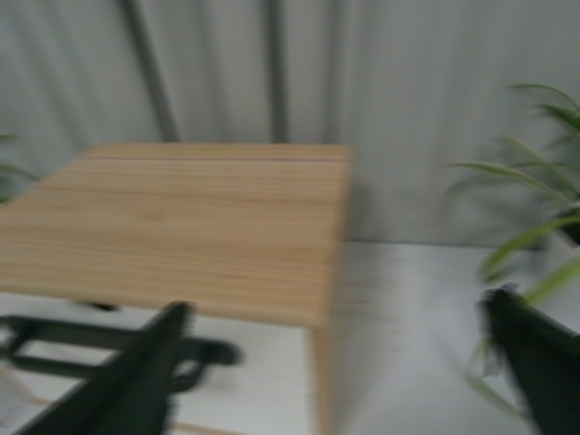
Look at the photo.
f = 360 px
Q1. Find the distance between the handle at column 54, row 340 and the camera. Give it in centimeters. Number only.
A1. 29.0

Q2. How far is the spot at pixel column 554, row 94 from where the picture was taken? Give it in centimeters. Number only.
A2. 41.1

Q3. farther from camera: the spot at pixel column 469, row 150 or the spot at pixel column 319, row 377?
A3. spot at pixel column 469, row 150

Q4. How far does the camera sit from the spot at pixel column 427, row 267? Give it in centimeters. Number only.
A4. 55.9

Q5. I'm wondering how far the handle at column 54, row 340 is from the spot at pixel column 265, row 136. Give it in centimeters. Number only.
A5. 34.0

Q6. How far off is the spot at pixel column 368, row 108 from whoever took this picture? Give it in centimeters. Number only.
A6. 46.3

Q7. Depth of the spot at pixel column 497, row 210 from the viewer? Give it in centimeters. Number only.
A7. 52.1

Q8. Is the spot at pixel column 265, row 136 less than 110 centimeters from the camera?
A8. Yes

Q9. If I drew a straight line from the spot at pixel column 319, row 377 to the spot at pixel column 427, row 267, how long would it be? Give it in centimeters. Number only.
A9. 35.1

